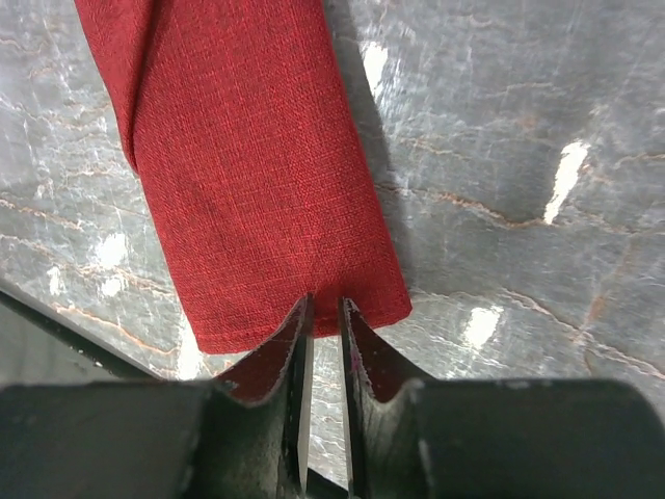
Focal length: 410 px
estimated depth of the surface at (582, 160) = 12.1 centimeters.
the surface at (126, 253) to the surface at (643, 225) straight line = 22.8 centimeters.
front-most of the surface at (383, 153), the surface at (126, 253) = The surface at (383, 153).
depth of the surface at (79, 322) = 26.4 centimeters.
the surface at (643, 225) camera depth = 12.1 centimeters.
viewer distance to the surface at (611, 157) = 11.8 centimeters.
the surface at (320, 33) depth value = 12.7 centimeters.
